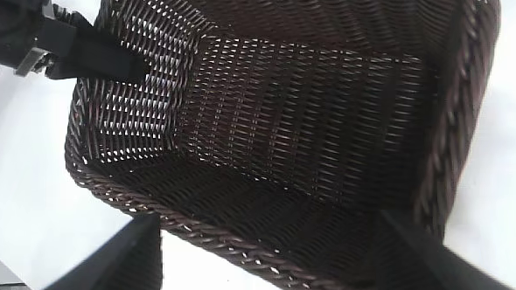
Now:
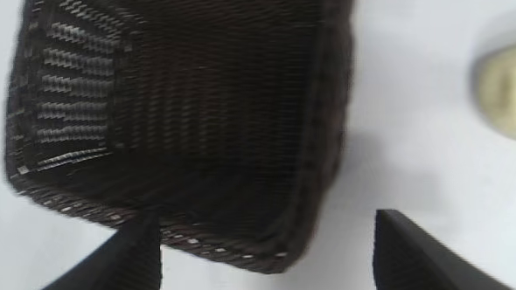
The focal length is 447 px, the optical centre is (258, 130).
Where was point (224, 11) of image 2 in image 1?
[310, 31]
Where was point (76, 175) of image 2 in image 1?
[137, 174]
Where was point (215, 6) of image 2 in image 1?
[303, 25]
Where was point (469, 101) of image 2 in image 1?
out of view
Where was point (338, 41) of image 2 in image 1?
[468, 96]
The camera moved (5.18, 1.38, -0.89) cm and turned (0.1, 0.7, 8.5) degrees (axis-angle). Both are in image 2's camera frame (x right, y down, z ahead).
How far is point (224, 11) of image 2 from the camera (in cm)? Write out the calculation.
Match in image 1: (310, 31)
Lens distortion: small
With the camera's turn undone = (310, 31) rotated by (-0.1, -0.7, -8.5) degrees = (289, 26)
Disparity in x = 289 - 224 = 65 px
Pixels from centre = 289 - 258 = 31 px
Depth = (focal length * move right - pixels from centre * move ahead) / disparity = (447 * 5.18 - 31 * (-0.89)) / 65 = (2315.46 - (-27.59)) / 65 = 2343.05 / 65 = 36.0 cm
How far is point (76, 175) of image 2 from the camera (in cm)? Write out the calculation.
Match in image 1: (137, 174)
Lens distortion: small
With the camera's turn undone = (137, 174) rotated by (-0.1, -0.7, -8.5) degrees = (139, 193)
Disparity in x = 139 - 76 = 63 px
Pixels from centre = 139 - 258 = -119 px
Depth = (focal length * move right - pixels from centre * move ahead) / disparity = (447 * 5.18 - (-119) * (-0.89)) / 63 = (2315.46 - 105.91) / 63 = 2209.55 / 63 = 35.1 cm
